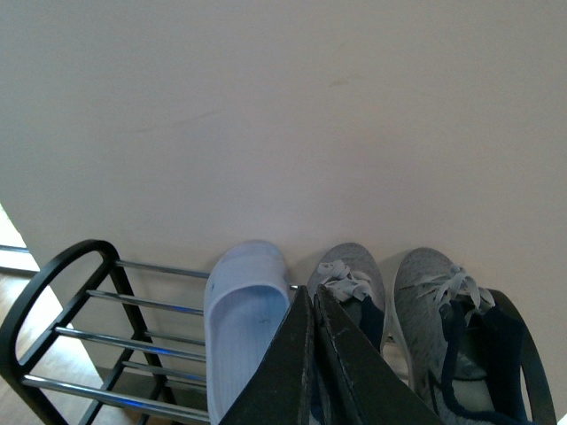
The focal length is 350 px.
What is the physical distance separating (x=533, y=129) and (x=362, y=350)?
38.2cm

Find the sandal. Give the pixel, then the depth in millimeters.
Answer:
[244, 328], 394 millimeters

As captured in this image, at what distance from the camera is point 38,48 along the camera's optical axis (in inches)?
15.34

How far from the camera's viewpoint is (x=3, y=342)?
1.167 ft

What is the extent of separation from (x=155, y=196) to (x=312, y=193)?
8.33 inches

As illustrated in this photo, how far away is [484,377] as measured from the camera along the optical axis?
1.003 feet

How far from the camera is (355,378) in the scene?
0.213ft

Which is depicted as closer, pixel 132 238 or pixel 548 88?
pixel 548 88

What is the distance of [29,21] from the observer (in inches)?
14.77

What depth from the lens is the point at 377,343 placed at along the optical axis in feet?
0.903

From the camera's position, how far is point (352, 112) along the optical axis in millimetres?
370

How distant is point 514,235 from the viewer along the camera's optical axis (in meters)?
0.417

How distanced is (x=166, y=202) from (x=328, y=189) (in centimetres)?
22.0

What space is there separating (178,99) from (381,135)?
228 millimetres

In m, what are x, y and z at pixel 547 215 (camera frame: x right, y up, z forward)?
(0.300, 0.001, 0.397)

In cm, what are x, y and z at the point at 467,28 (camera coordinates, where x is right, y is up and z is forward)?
(16.6, 17.0, 31.5)

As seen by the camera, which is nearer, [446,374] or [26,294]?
[446,374]

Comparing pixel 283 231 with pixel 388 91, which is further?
pixel 283 231
